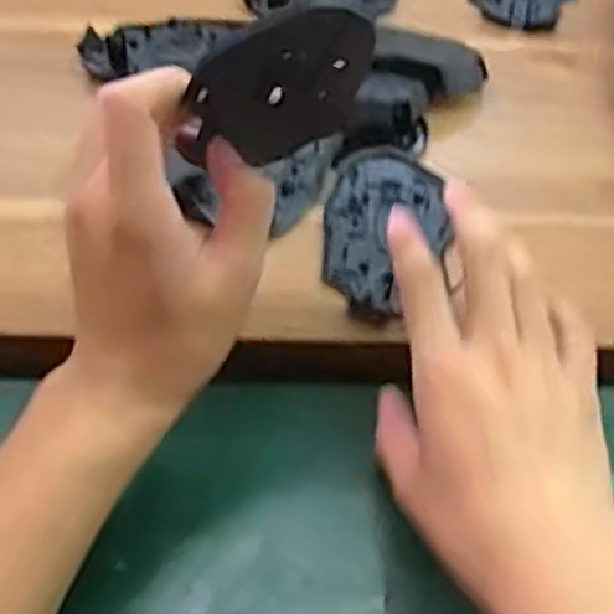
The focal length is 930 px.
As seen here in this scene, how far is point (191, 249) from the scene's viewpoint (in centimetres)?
36.3

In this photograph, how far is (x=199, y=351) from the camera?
38.3 centimetres

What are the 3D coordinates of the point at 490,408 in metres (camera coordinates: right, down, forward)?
(0.073, 0.040, 0.368)

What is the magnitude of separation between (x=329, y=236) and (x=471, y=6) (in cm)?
25.5

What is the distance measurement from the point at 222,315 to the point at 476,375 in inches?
4.17

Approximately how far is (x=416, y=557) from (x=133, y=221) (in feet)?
0.65

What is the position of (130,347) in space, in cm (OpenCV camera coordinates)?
(-6.9, 1.6, 37.5)

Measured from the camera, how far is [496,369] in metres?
0.38

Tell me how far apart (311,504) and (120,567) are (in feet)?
0.29

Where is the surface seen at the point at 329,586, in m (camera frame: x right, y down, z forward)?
(0.011, 0.122, 0.417)

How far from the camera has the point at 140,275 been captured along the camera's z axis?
14.18 inches

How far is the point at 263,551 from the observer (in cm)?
42.7

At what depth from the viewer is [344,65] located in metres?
0.36

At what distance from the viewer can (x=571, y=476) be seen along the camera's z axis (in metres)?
0.35

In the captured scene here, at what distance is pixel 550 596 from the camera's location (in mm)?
330

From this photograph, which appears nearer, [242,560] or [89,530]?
[89,530]

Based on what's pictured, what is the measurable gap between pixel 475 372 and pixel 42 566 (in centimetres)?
18.4

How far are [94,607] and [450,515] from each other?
0.16 metres

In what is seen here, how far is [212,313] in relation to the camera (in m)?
0.38
